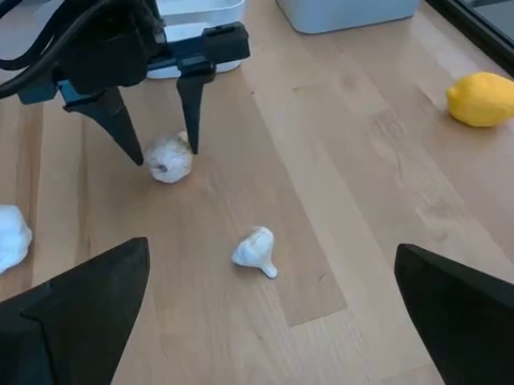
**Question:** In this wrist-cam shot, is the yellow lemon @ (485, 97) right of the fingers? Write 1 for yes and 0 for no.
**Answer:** 1

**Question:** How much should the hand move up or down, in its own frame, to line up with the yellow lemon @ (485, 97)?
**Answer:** The gripper should go 0.026 m up.

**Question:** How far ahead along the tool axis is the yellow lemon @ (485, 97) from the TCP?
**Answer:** It's 0.248 m.

